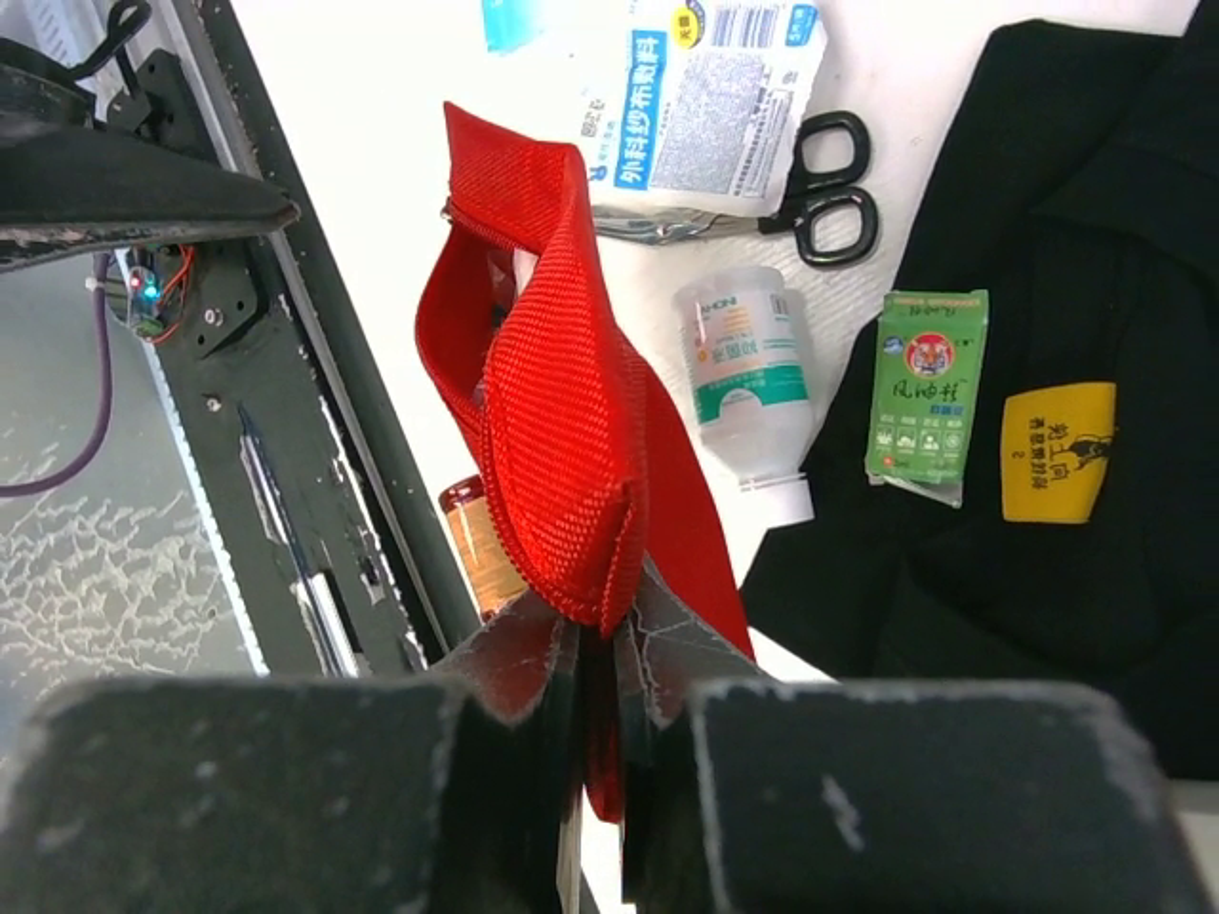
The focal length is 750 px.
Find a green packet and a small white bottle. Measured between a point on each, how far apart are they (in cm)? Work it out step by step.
Green packet: at (934, 332), depth ~ 25.1 cm
Small white bottle: at (738, 334), depth ~ 27.8 cm
Difference across the image ~ 6.2 cm
Depth difference = 27.8 - 25.1 = 2.7 cm
Distance = sqrt(difference across the image**2 + depth difference**2) = sqrt(6.2**2 + 2.7**2) = 6.8 cm
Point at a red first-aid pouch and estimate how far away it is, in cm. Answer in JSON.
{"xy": [595, 484], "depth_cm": 9.3}
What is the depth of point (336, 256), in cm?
42.3
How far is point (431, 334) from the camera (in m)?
0.195
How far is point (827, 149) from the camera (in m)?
0.304
